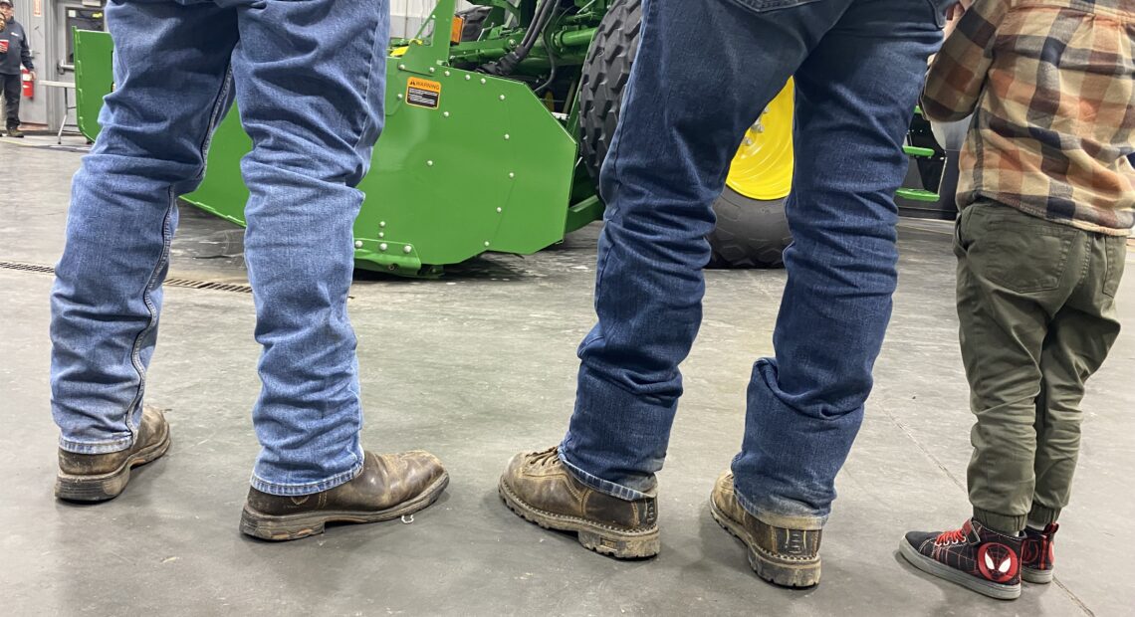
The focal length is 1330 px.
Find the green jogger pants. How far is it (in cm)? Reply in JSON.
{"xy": [1029, 354], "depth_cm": 181.1}
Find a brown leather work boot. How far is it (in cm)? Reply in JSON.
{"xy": [349, 498], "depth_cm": 183.9}
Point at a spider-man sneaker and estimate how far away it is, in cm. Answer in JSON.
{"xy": [968, 558], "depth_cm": 183.3}
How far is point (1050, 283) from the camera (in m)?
1.786
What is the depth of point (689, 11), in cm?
168.3
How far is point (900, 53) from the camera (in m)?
1.720
